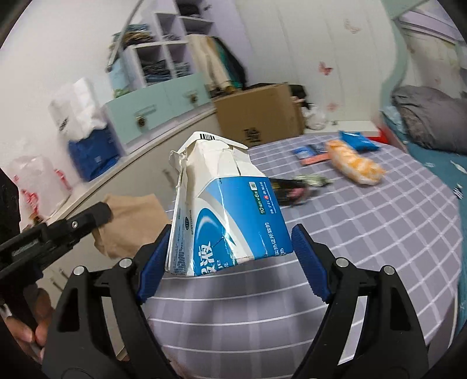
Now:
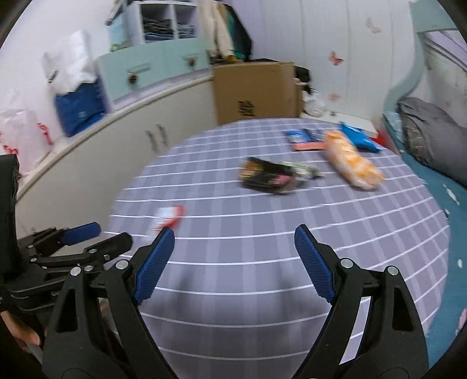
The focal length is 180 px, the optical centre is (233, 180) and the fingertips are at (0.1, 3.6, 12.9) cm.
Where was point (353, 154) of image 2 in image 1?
[354, 157]
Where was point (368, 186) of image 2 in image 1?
[372, 182]
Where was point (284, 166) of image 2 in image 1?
[297, 181]
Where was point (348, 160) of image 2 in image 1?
[350, 163]
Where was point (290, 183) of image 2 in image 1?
[304, 193]
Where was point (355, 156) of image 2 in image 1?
[355, 158]
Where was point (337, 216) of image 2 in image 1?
[349, 213]
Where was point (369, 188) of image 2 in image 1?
[374, 183]
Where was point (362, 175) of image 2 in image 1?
[365, 173]
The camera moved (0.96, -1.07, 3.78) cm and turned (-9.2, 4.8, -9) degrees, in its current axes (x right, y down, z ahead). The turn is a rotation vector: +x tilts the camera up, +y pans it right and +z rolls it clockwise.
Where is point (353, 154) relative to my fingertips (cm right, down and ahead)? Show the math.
In image 1: (354, 157)
Lens distortion: too large to triangulate
Depth by eye ≈ 22.7 cm
Right of the camera ≈ 18.1 cm
Down from the camera ≈ -3.9 cm
Offset = (right, down, depth) - fingertips = (18.1, -3.9, 22.7) - (0.1, 3.6, 12.9) = (18.0, -7.5, 9.8) cm
Is that point where the fingertips would close? no
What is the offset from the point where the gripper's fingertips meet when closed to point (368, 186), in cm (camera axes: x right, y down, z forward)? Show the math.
In image 1: (372, 182)
Lens distortion: too large to triangulate
Depth by eye ≈ 21.0 cm
Right of the camera ≈ 19.7 cm
Down from the camera ≈ 0.9 cm
Offset = (right, down, depth) - fingertips = (19.7, 0.9, 21.0) - (0.1, 3.6, 12.9) = (19.6, -2.7, 8.1) cm
Is that point where the fingertips would close? no
